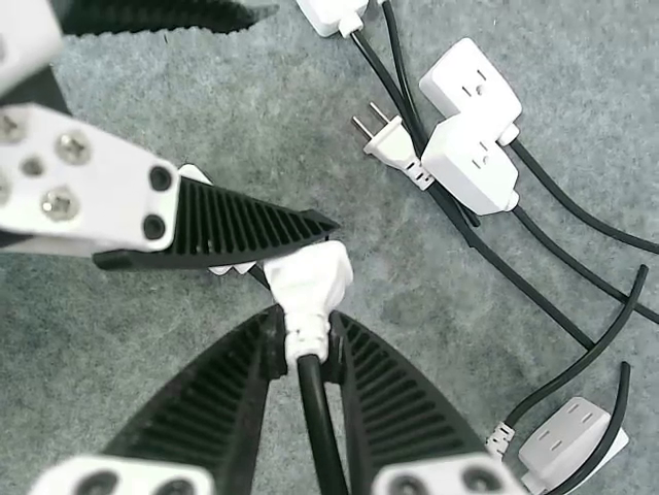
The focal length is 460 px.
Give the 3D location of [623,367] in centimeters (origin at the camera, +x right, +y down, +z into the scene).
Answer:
(16.0, 6.7, 26.2)

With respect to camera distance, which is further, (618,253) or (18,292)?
(618,253)

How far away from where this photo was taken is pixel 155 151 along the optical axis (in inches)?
9.01

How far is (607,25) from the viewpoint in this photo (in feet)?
0.873

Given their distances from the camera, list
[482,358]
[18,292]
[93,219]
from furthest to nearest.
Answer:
[482,358] → [18,292] → [93,219]

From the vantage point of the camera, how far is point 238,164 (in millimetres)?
234

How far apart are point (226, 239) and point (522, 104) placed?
0.685ft

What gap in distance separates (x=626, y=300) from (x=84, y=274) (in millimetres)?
286

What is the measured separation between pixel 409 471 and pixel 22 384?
219 mm

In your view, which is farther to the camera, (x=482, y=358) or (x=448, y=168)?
(x=482, y=358)

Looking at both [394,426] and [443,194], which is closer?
[394,426]

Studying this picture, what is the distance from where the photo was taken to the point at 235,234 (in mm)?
115

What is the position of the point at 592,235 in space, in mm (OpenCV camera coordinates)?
(143, -7, 262)

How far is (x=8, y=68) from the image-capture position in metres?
0.070

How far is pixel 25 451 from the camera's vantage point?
0.723ft

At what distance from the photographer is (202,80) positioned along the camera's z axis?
0.233m

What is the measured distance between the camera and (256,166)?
0.774 feet

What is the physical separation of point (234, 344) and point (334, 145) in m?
0.154

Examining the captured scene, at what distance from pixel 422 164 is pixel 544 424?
157mm

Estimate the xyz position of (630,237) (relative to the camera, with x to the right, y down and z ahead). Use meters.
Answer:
(0.164, -0.006, 0.262)

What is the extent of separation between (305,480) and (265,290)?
99 millimetres

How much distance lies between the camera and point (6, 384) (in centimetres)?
21.9

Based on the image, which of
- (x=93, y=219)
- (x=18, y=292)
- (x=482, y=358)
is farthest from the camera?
(x=482, y=358)
